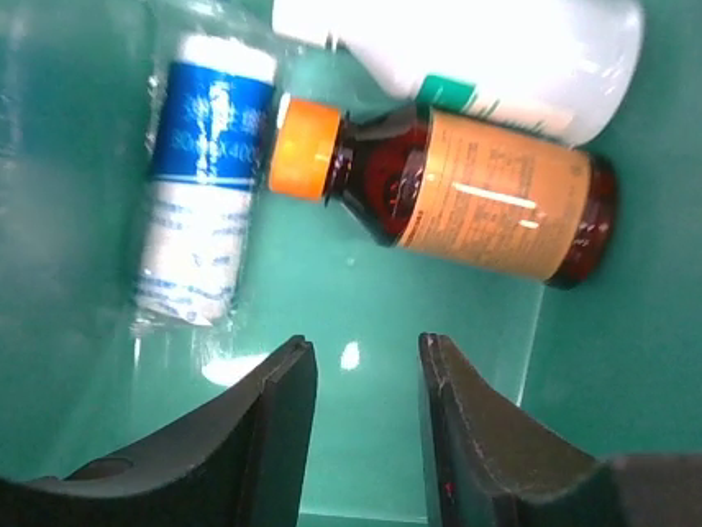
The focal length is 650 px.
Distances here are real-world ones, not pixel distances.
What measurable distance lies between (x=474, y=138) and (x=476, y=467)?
12.1cm

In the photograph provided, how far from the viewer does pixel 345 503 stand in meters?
0.25

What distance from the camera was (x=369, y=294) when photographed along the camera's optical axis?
0.23 metres

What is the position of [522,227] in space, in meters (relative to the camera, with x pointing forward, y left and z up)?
(0.180, -0.049, 0.010)

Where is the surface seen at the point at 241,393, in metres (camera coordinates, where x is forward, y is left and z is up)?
(0.106, 0.018, -0.021)

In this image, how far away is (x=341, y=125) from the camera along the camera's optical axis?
0.608 feet

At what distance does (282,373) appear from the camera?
0.12m

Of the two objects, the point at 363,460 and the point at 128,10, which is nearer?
the point at 128,10

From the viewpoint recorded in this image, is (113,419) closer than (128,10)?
No

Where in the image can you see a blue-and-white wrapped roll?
(202, 178)

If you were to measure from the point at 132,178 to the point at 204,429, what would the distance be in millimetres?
133

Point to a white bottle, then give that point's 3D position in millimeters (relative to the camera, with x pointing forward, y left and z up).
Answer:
(473, 30), at (168, -32, 61)

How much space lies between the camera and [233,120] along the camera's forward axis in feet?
0.61

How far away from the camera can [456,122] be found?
181 mm

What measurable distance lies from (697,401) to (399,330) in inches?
4.45

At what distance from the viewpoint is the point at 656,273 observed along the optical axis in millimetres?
159

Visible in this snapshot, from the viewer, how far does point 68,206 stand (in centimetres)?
16.4

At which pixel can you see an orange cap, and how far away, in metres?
[304,148], 0.182 metres

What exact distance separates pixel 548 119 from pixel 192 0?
0.12 m

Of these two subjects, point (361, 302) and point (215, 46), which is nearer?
point (215, 46)
